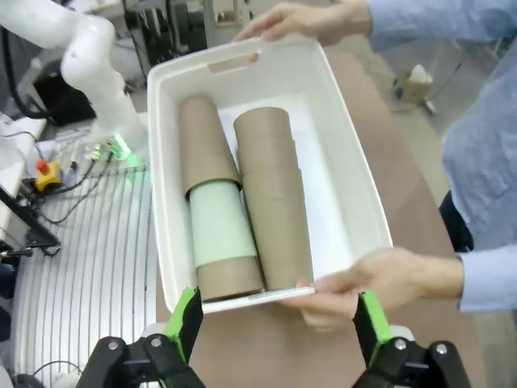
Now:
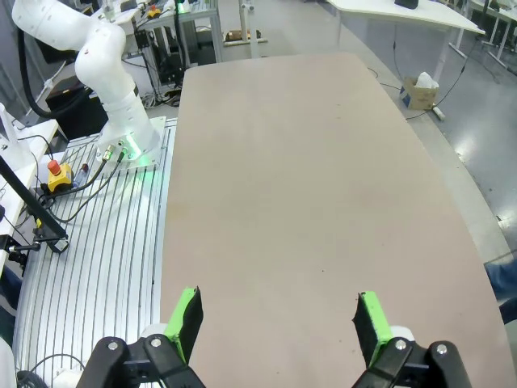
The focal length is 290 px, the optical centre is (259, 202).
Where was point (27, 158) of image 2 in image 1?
[13, 156]
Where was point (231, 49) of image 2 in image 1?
[222, 31]
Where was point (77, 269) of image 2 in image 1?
[71, 273]
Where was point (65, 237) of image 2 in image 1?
[57, 244]
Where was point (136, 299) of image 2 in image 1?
[130, 305]
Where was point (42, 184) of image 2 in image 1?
[31, 181]
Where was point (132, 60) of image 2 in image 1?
[121, 41]
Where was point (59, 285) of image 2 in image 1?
[53, 290]
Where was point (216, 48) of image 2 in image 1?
[207, 31]
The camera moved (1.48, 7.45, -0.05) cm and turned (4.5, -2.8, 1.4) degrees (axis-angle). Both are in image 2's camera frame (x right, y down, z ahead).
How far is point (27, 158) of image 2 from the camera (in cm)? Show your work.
Match in image 1: (13, 156)
Lens distortion: too large to triangulate
Depth by eye ≈ 72.4 cm
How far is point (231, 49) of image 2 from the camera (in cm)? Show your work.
Match in image 1: (222, 31)
Lens distortion: too large to triangulate
Depth by eye ≈ 286.5 cm
